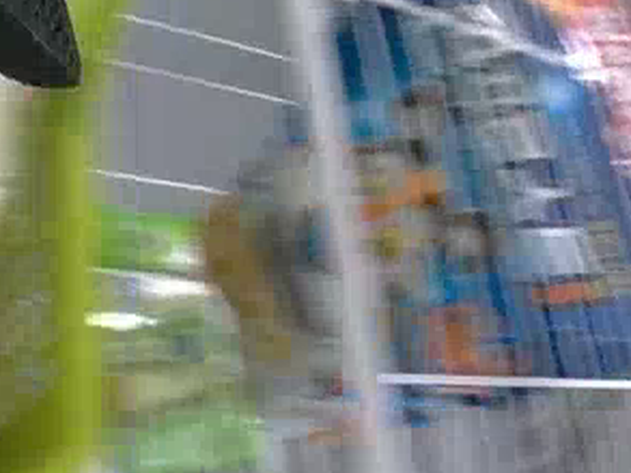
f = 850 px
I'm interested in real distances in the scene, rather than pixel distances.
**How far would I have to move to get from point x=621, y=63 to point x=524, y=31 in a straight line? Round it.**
0.06 m.

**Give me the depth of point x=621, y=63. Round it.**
0.45 m.

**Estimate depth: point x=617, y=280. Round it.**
0.41 m.

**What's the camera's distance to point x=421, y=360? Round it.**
0.44 m.

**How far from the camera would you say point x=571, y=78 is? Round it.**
0.44 m.

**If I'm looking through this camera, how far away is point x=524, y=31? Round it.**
0.45 m.

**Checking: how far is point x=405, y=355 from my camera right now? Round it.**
0.44 m.

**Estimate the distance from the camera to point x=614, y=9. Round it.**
0.46 m.

